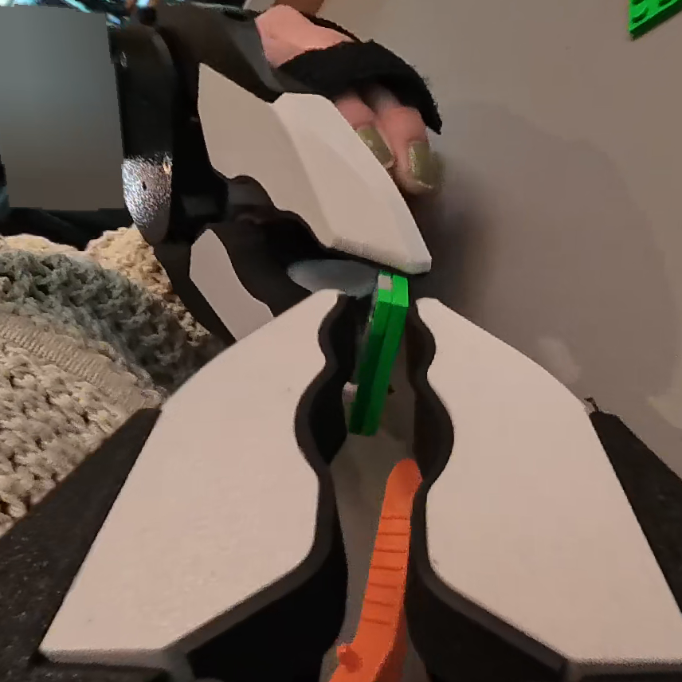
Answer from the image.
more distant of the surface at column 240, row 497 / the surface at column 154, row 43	surface at column 154, row 43
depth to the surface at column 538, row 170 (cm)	20
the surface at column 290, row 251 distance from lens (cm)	21
